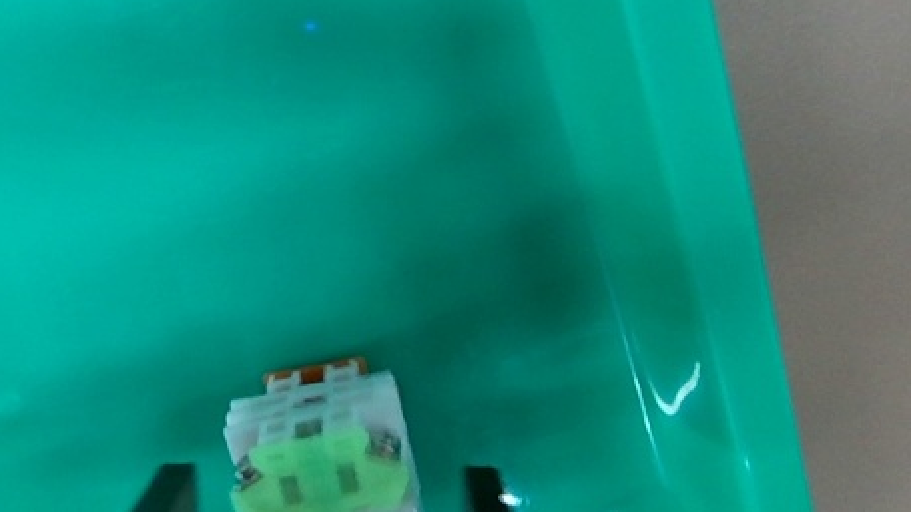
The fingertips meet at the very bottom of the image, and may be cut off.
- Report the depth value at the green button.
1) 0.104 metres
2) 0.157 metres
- 2
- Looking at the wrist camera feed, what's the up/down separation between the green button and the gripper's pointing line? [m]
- up: 0.006 metres
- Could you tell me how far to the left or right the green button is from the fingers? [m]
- left: 0.002 metres
